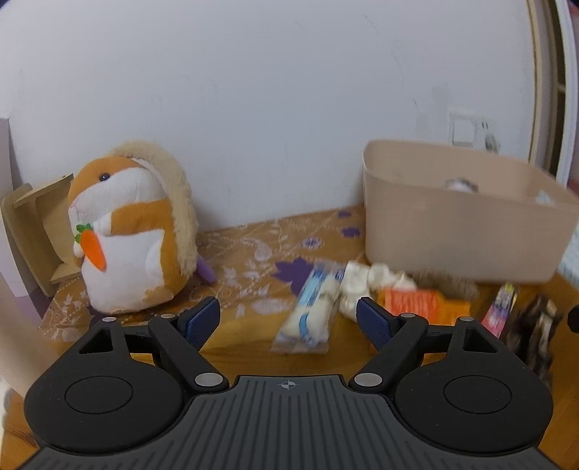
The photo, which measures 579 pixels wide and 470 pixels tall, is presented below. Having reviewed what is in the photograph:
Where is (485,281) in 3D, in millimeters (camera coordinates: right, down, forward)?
(228, 51, 249)

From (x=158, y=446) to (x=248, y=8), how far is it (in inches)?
16.71

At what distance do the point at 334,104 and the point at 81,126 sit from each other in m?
0.385

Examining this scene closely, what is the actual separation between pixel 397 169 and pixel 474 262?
0.684 feet

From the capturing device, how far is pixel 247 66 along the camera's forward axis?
0.315 m

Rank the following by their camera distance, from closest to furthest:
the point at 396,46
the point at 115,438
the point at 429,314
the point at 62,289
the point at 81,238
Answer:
the point at 115,438 → the point at 429,314 → the point at 81,238 → the point at 62,289 → the point at 396,46

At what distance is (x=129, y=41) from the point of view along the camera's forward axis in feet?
0.814

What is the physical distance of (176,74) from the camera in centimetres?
29.6

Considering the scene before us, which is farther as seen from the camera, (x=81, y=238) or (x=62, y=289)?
(x=62, y=289)

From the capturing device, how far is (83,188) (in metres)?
0.199

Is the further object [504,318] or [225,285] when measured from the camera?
[225,285]

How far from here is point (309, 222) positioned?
1.366ft

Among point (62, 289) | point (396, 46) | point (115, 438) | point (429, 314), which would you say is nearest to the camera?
point (115, 438)

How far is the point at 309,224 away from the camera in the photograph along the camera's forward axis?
16.14 inches

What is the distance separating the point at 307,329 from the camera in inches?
8.67

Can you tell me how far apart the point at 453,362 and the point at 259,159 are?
373mm

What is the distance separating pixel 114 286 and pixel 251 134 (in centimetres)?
27.2

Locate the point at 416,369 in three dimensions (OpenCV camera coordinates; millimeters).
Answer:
(35, 36, 61)

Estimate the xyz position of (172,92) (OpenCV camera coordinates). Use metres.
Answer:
(-0.159, -0.198, 0.308)

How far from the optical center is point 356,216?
0.424m

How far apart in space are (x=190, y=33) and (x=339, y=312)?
392 mm

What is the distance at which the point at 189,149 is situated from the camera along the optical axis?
0.356 m

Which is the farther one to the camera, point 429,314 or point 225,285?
point 225,285
